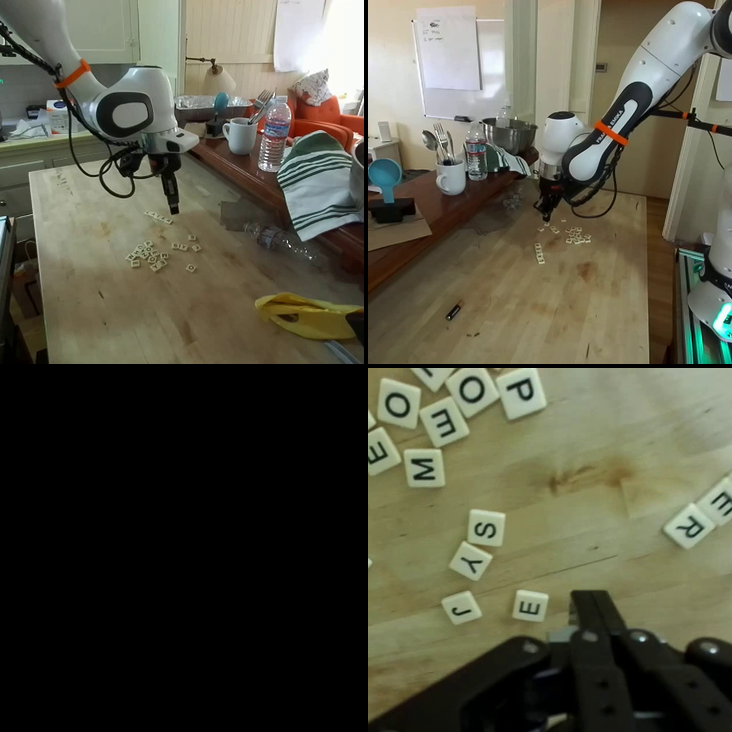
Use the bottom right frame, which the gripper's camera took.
the letter tiles at 487,527 depth estimate (centimeters) = 23
the letter tiles at 487,527 grasp width (centimeters) = 2
